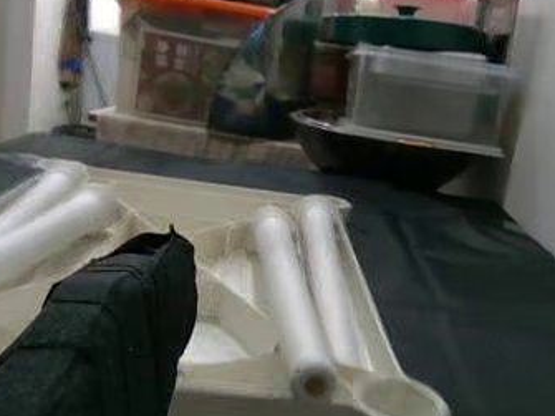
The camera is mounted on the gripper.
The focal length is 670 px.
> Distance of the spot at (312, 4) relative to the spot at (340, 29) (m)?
They're about 0.330 meters apart.
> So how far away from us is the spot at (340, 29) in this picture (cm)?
Somewhere near 118.7 centimeters.
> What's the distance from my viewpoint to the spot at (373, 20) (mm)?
Close to 1126 millimeters.
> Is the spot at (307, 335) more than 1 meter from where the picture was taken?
Nope.
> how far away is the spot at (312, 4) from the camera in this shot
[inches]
Around 58.5 inches.
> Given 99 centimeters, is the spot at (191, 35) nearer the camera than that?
Nope.
